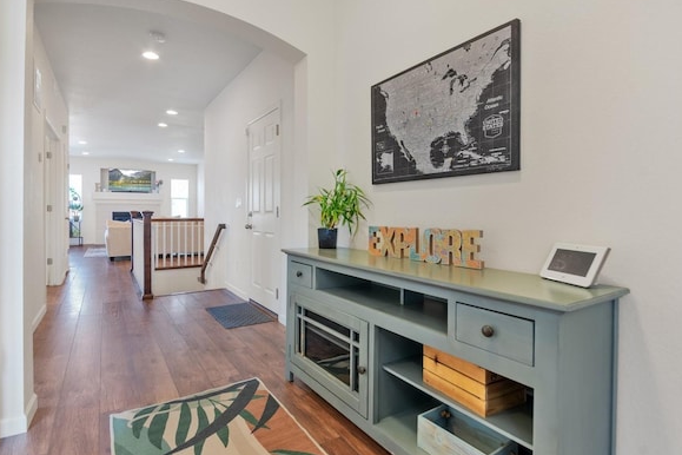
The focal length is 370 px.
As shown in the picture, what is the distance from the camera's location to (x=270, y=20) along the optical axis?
2525 millimetres

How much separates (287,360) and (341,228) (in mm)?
972

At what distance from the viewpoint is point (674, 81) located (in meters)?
1.20

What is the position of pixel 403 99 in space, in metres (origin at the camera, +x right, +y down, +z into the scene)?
(0.36, -0.74, 2.16)

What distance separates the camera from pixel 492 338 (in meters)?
1.20

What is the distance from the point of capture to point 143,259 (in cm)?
457

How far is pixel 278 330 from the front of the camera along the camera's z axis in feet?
10.7

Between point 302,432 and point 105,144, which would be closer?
point 302,432

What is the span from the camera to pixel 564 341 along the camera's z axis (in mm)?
1067

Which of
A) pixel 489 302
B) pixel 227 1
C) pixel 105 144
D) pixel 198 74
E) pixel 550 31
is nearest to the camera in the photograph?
pixel 489 302

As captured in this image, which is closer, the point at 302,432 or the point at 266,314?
the point at 302,432

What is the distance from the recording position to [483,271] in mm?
1615

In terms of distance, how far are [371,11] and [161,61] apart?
2.80m

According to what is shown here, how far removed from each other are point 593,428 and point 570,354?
33 cm

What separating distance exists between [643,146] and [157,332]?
3406 millimetres

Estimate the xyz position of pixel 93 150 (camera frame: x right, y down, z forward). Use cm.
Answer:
(-667, -207, 973)

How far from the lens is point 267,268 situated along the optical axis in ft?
12.5

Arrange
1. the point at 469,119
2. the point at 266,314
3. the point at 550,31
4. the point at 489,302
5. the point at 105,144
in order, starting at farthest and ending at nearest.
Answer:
1. the point at 105,144
2. the point at 266,314
3. the point at 469,119
4. the point at 550,31
5. the point at 489,302

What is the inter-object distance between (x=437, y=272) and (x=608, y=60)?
0.97 m

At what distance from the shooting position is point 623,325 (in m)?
1.30

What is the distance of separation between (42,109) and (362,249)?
370 cm

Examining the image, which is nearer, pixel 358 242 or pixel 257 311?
pixel 358 242

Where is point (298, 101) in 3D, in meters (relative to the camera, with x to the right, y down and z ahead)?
(-0.33, -0.96, 2.81)
